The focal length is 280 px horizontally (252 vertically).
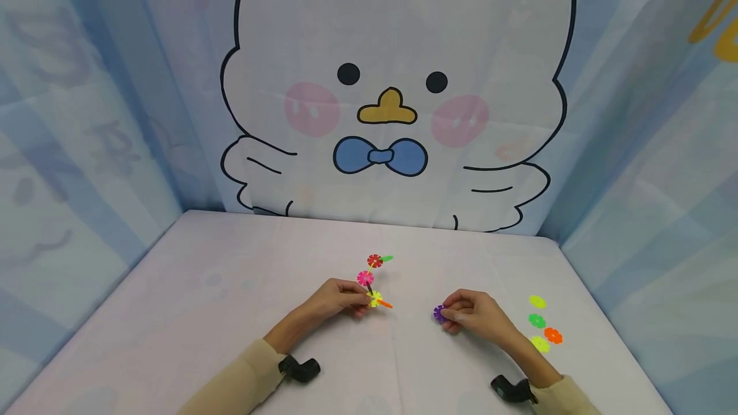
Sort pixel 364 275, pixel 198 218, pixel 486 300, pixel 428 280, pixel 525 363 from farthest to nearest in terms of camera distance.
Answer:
pixel 198 218, pixel 428 280, pixel 364 275, pixel 486 300, pixel 525 363

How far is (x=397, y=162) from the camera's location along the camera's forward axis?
65.5 cm

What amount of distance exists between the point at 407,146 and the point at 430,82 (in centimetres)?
15.1

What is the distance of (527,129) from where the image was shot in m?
0.573

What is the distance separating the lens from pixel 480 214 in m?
0.734

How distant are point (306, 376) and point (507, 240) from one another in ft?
1.963

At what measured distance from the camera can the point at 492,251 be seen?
0.709 metres

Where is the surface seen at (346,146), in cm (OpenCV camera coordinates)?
(-4.5, -15.6, 62.0)

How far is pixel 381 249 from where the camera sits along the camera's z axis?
2.259 ft

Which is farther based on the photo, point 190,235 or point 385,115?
point 190,235

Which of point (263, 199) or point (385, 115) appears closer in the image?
point (385, 115)

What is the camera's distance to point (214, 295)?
1.776 feet

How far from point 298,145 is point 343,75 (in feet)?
0.629

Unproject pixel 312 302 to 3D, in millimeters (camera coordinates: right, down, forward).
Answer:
(-93, 177, 481)

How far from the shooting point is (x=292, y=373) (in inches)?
16.69

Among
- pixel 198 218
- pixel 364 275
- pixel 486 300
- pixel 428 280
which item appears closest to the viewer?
pixel 486 300

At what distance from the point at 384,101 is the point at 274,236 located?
1.403ft

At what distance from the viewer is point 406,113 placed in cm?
58.5

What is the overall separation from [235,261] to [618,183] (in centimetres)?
81.1

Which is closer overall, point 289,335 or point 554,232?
point 289,335

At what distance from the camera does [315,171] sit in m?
0.664

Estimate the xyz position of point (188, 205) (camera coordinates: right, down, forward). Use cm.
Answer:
(-49.6, -1.2, 77.9)

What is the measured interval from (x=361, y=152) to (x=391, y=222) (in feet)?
0.780
